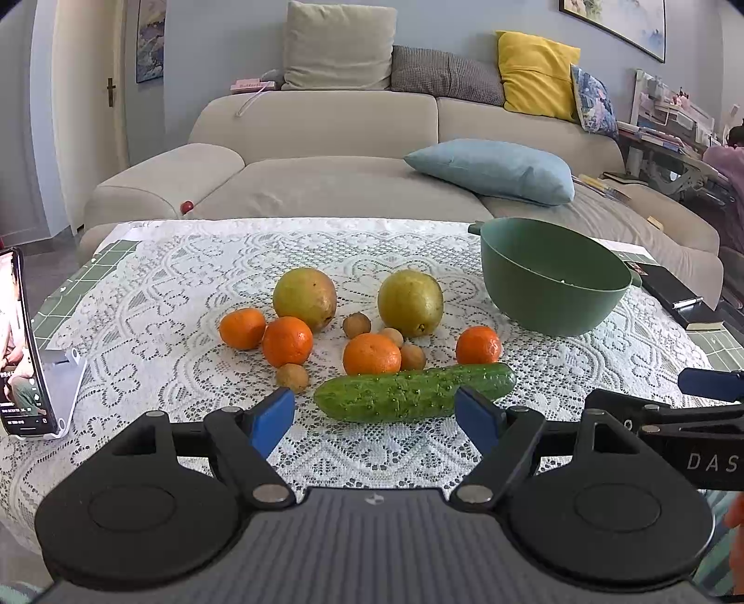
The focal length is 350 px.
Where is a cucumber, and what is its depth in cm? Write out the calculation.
Position in the image: (404, 395)
Edge pixels: (413, 371), (417, 420)
Size in the image = sqrt((417 - 413)**2 + (420 - 371)**2) = 49 px
True size ~ 3.7 cm
Distance from the camera = focal length * true size / size in the image = 350 * 3.7 / 49 = 26.4 cm
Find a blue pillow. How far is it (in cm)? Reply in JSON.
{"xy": [494, 168], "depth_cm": 78.2}
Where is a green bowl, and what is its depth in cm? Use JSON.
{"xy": [530, 254], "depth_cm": 45.6}
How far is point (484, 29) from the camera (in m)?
1.115
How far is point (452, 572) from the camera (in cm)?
4.1
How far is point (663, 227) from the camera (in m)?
0.880
